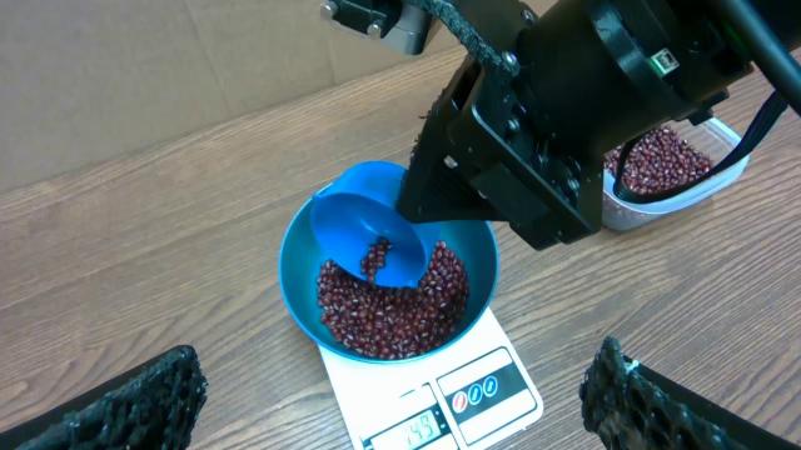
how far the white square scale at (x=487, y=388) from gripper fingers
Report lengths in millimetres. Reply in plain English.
About 271 mm straight-line.
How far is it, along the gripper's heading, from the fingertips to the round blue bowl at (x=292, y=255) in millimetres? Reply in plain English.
212 mm forward.
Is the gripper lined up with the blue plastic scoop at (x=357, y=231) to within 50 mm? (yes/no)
No.
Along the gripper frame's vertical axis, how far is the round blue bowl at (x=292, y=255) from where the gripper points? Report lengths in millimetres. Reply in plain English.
It's 93 mm down.
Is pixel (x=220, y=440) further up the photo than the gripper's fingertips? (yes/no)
No.
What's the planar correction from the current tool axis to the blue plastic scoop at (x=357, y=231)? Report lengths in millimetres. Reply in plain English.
Go 32 mm left and 62 mm down.
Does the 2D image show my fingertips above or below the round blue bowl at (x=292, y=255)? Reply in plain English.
The fingertips appear below the round blue bowl at (x=292, y=255) in the 2D image.
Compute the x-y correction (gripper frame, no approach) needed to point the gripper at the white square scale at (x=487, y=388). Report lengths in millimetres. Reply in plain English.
It's 72 mm right and 196 mm down.
